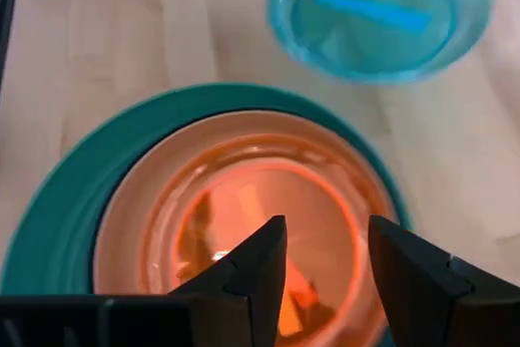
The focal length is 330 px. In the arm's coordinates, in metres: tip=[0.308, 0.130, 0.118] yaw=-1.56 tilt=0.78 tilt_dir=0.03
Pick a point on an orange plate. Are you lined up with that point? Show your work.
Orange plate: at (249, 220)
Spot straight below the gripper: (320, 269)
Gap right in the picture ≈ -0.049 m
Gap up in the picture ≈ 0.034 m
Picture right, in the arm's axes = (cos(yaw), sin(yaw)) = (cos(-1.56), sin(-1.56)) = (0.011, -1.000)
Picture up, in the arm's axes = (-sin(yaw), cos(yaw)) = (1.000, 0.011)
Move = gap right · picture right + gap up · picture up = -0.049 · (0.011, -1.000) + 0.034 · (1.000, 0.011) = (0.033, 0.049) m
New position = tip + move = (0.308, 0.130) + (0.033, 0.049) = (0.341, 0.179) m
Length of the move = √(0.033² + 0.049²) = 0.059 m
Lined up (within 0.02 m)? 0.059 ≥ 0.02, so no
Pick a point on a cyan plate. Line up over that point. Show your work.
Cyan plate: at (378, 25)
Spot straight below the gripper: (320, 269)
Gap right in the picture ≈ 0.065 m
Gap up in the picture ≈ 0.244 m
Picture right, in the arm's axes = (cos(yaw), sin(yaw)) = (cos(-1.56), sin(-1.56)) = (0.011, -1.000)
Picture up, in the arm's axes = (-sin(yaw), cos(yaw)) = (1.000, 0.011)
Move = gap right · picture right + gap up · picture up = 0.065 · (0.011, -1.000) + 0.244 · (1.000, 0.011) = (0.245, -0.062) m
New position = tip + move = (0.308, 0.130) + (0.245, -0.062) = (0.553, 0.068) m
Length of the move = √(0.245² + (-0.062)²) = 0.253 m
Lined up to begin with (within 0.02 m)? 0.253 ≥ 0.02, so no
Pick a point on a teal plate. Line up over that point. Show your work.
Teal plate: at (52, 239)
Spot straight below the gripper: (320, 269)
Gap right in the picture ≈ -0.172 m
Gap up in the picture ≈ 0.017 m
Picture right, in the arm's axes = (cos(yaw), sin(yaw)) = (cos(-1.56), sin(-1.56)) = (0.011, -1.000)
Picture up, in the arm's axes = (-sin(yaw), cos(yaw)) = (1.000, 0.011)
Move = gap right · picture right + gap up · picture up = -0.172 · (0.011, -1.000) + 0.017 · (1.000, 0.011) = (0.015, 0.172) m
New position = tip + move = (0.308, 0.130) + (0.015, 0.172) = (0.323, 0.302) m
Length of the move = √(0.015² + 0.172²) = 0.173 m
Lined up to begin with (within 0.02 m)? 0.173 ≥ 0.02, so no
